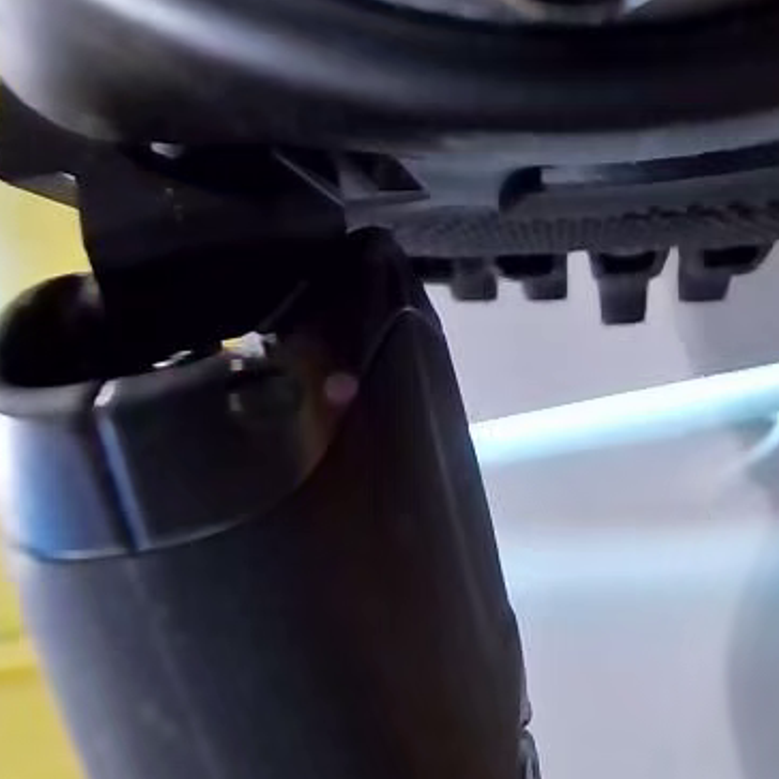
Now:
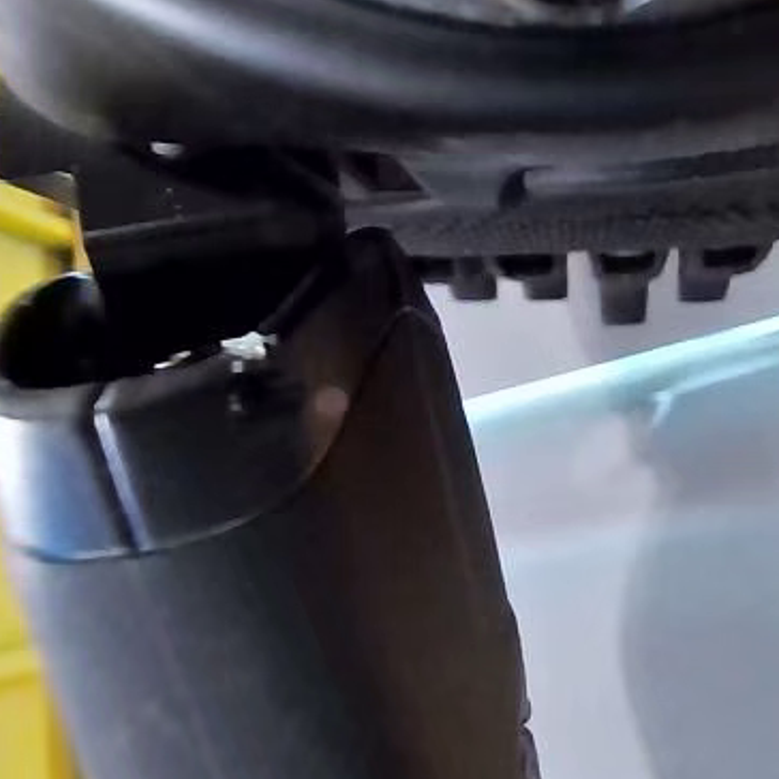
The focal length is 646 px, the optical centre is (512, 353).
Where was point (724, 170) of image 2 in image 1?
on the gripper
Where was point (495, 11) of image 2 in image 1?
moved
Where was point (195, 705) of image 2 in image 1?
on the gripper
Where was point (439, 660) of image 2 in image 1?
on the gripper
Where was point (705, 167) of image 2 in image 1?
on the gripper
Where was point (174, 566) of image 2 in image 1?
on the gripper
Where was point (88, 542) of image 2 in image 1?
on the gripper
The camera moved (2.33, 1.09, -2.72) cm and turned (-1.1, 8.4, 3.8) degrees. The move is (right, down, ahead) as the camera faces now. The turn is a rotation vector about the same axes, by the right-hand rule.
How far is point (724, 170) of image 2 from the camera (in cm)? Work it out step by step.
Match in image 1: it moves with the camera, so can't triangulate
Estimated depth ≈ 6.8 cm
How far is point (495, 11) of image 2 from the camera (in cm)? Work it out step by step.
Match in image 1: it moved, so can't triangulate
Estimated depth ≈ 5.4 cm
